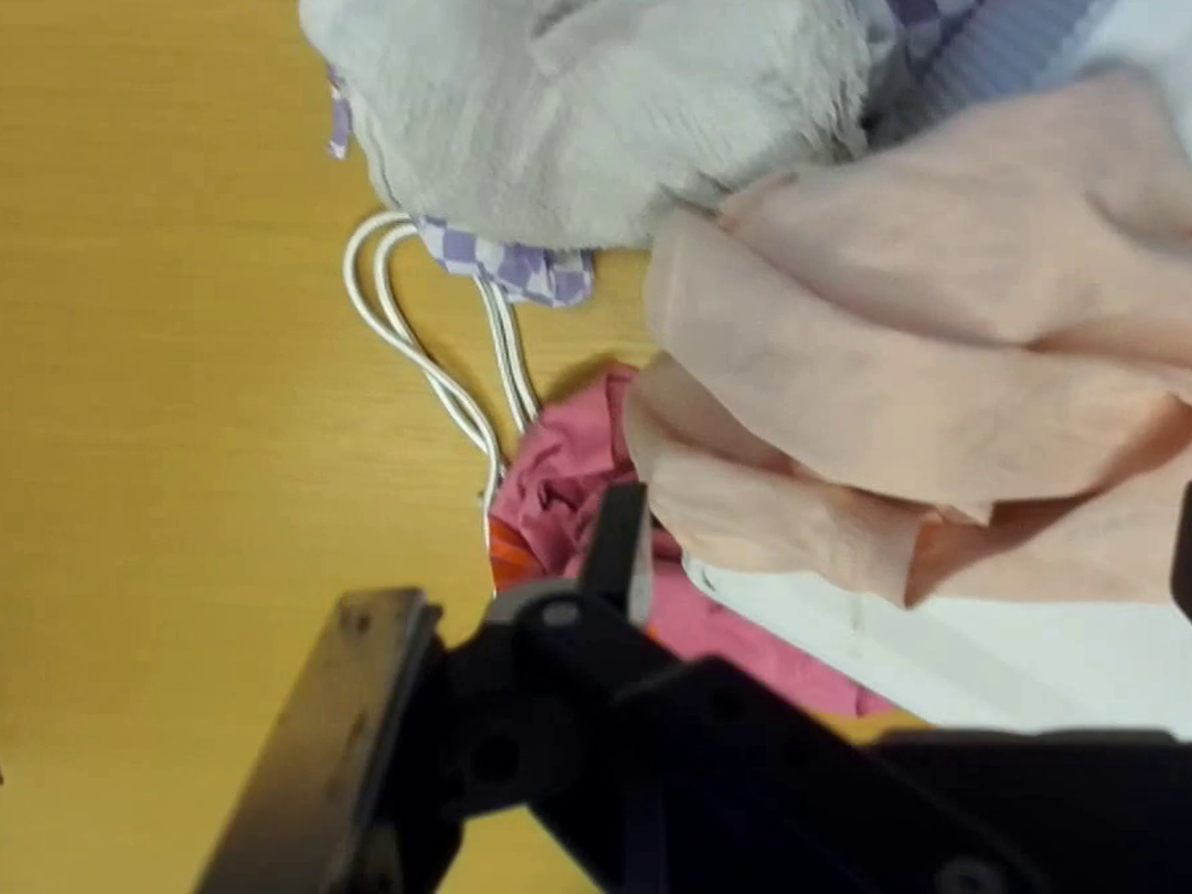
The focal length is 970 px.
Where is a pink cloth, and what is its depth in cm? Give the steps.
Position in the image: (984, 348)
Opposite edges: (1107, 72), (1112, 600)
Apparent size = sqrt((1112 - 1107)^2 + (600 - 72)^2) = 528 px
True size ≈ 16.6 cm
Depth = focal length * true size / apparent size = 970 * 16.6 / 528 = 30.5 cm
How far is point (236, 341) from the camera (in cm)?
51.0
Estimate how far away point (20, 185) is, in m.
0.48
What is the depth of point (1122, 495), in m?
0.31
